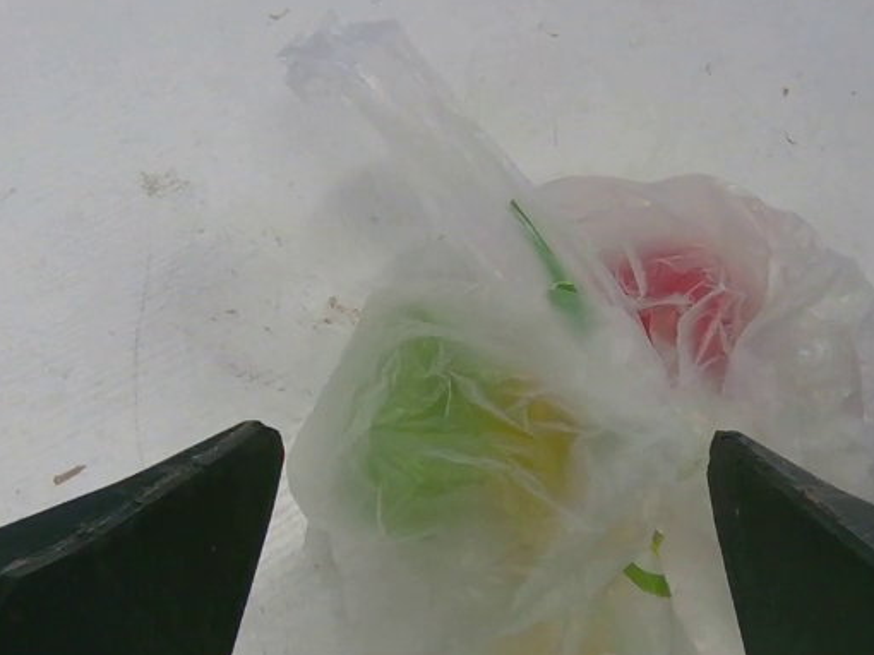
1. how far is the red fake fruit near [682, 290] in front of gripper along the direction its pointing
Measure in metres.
~0.141 m
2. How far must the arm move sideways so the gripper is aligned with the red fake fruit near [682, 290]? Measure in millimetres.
74 mm right
